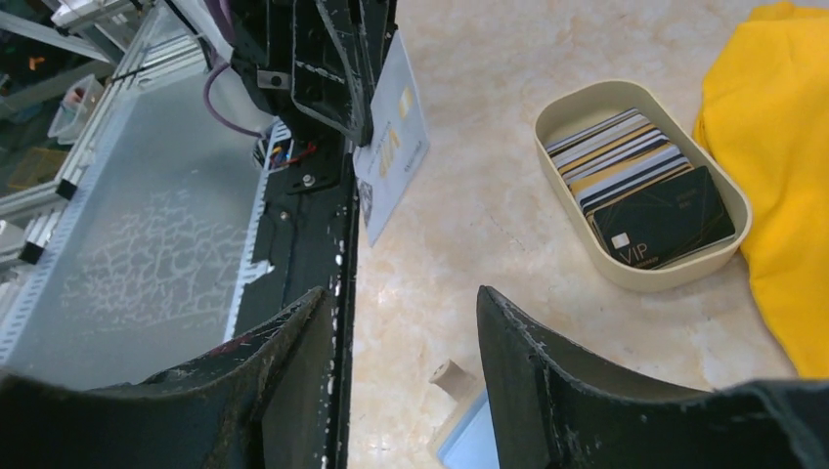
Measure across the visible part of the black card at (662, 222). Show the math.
Real size ≈ 8.6 cm
Edges: (606, 246), (720, 198)
Size in pixels = sqrt((720 - 606)^2 + (246 - 198)^2) = 124 px
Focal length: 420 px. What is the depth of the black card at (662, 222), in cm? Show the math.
Depth = focal length * real size / size in pixels = 420 * 8.6 / 124 = 29.1 cm
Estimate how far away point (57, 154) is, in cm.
257.4
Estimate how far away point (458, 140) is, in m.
0.460
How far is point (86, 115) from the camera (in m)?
2.400
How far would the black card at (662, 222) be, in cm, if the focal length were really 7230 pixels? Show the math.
Depth = focal length * real size / size in pixels = 7230 * 8.6 / 124 = 501.4 cm
